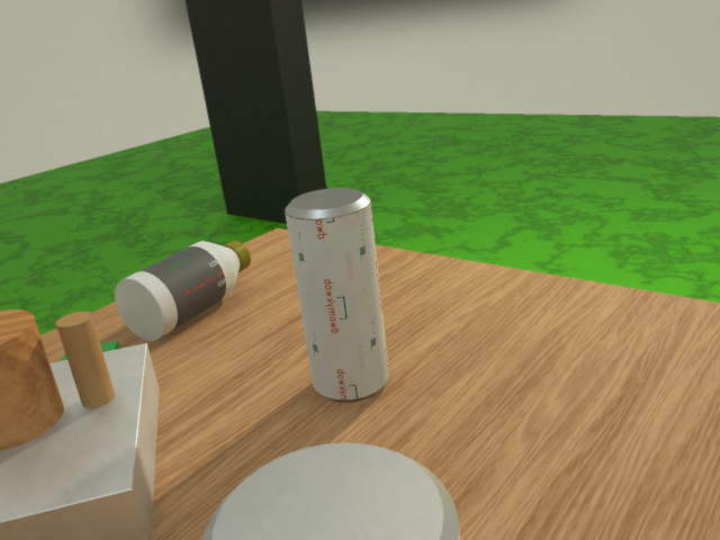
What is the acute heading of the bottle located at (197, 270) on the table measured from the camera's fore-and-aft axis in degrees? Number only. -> 34
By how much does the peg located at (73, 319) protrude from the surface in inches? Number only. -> 2.2
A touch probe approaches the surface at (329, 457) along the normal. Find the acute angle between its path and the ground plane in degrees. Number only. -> 90
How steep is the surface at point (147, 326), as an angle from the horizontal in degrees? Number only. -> 90
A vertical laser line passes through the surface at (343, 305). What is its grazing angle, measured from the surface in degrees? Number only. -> 0
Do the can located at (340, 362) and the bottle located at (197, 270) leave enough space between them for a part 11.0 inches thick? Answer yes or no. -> no
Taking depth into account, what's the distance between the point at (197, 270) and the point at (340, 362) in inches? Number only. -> 7.9
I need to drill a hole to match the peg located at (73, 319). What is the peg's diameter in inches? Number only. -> 0.8
